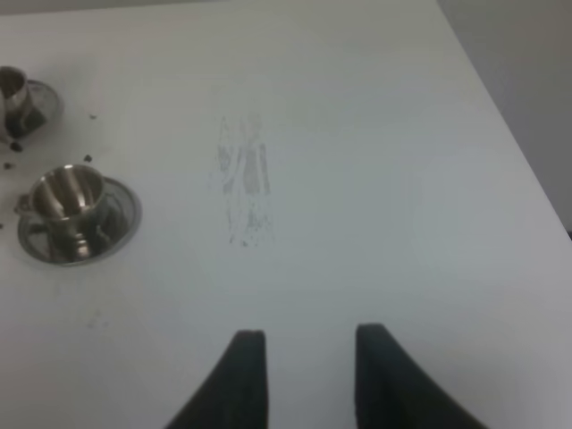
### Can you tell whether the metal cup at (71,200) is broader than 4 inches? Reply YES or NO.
NO

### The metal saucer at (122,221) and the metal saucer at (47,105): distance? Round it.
7 inches

